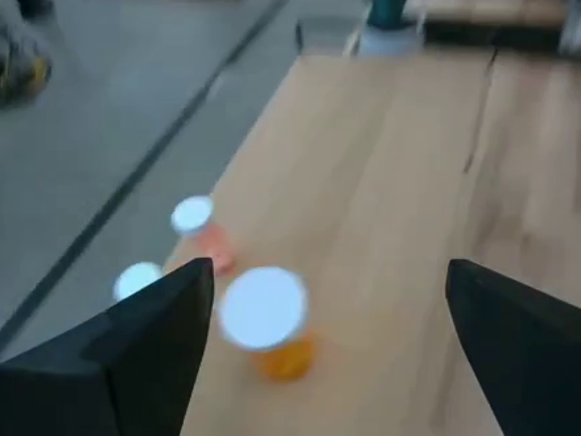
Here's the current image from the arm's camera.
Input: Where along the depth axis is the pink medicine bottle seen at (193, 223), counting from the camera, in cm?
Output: Roughly 26.2 cm.
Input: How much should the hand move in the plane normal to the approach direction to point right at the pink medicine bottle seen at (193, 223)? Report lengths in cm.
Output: Shift 7.1 cm left and 4.6 cm down.
